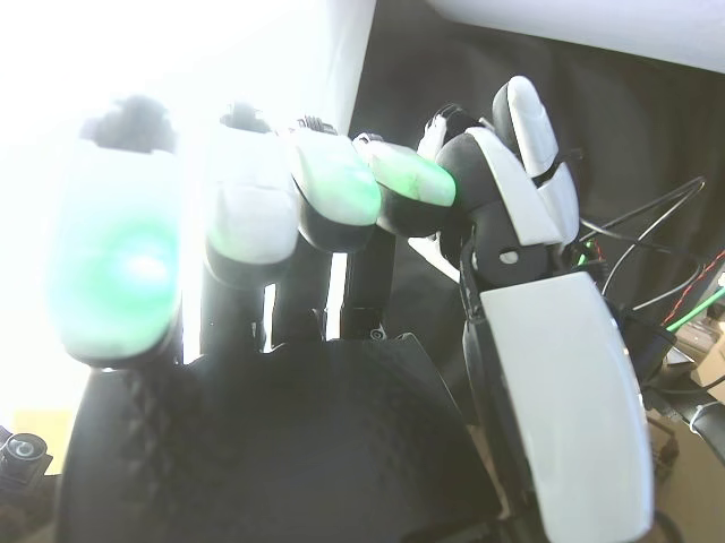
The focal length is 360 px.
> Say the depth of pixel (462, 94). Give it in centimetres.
66.8 cm
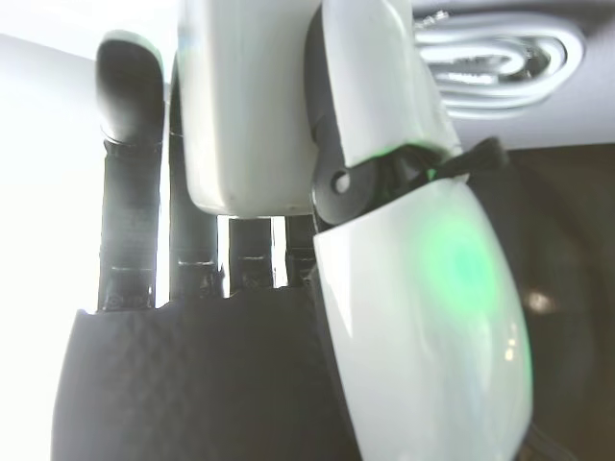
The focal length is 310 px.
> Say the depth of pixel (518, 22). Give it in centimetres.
15.5 cm
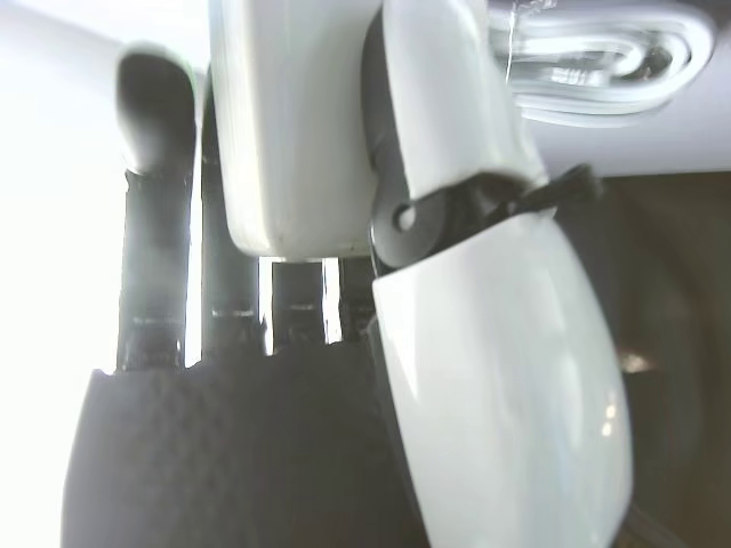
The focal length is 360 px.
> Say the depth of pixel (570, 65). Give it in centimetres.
19.4 cm
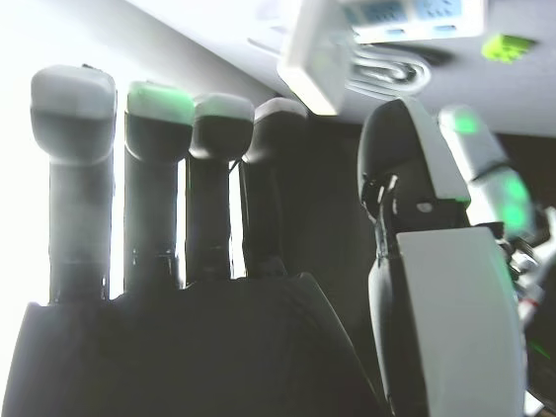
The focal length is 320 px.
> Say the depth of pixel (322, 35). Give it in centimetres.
26.6 cm
